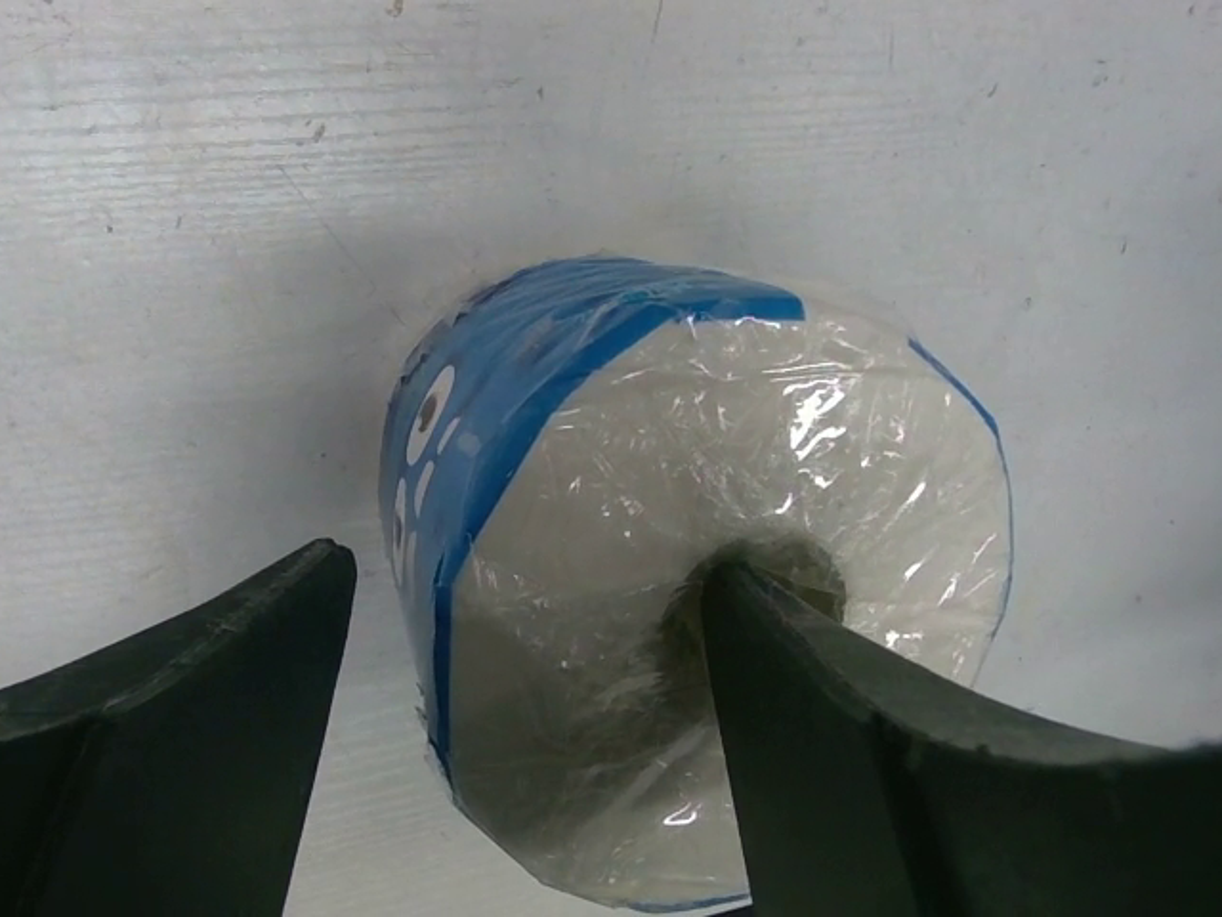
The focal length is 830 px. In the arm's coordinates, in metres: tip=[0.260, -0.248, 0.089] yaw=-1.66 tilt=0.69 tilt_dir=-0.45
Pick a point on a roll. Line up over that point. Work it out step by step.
Roll: at (659, 419)
Where the gripper would land: (522, 563)
Offset right in the image ~ 0.012 m
Offset up in the image ~ 0.031 m
Image right, in the arm's axes = (cos(yaw), sin(yaw)) = (cos(-1.66), sin(-1.66)) = (-0.089, -0.996)
Image up, in the arm's axes = (-sin(yaw), cos(yaw)) = (0.996, -0.089)
Move = offset right * image right + offset up * image up = 0.012 * (-0.089, -0.996) + 0.031 * (0.996, -0.089) = (0.030, -0.015) m
New position = tip + move = (0.260, -0.248) + (0.030, -0.015) = (0.290, -0.263) m
Distance to move = sqrt(0.030**2 + (-0.015)**2) = 0.034 m
Lined up already (within 0.02 m)? 0.034 >= 0.02, so no
